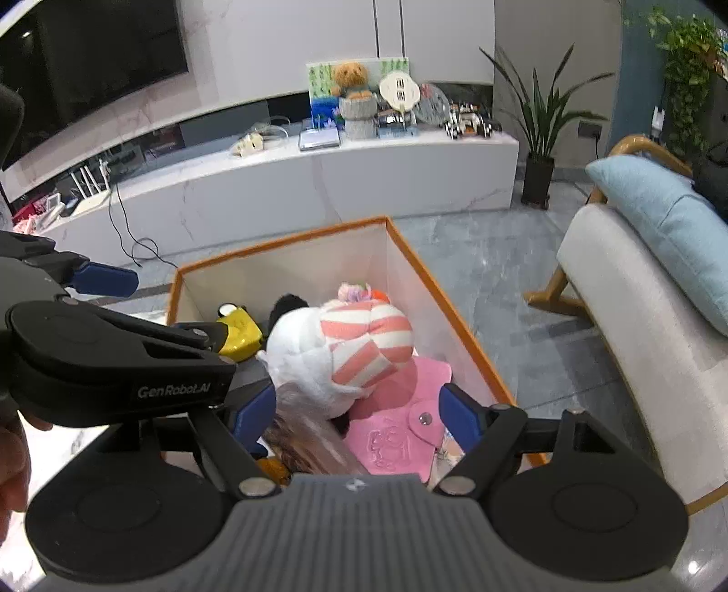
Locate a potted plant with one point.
(541,131)

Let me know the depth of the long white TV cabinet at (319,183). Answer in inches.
46.0 inches

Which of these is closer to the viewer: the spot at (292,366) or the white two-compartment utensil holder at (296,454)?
I can't see the white two-compartment utensil holder here.

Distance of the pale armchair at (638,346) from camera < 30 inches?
Yes

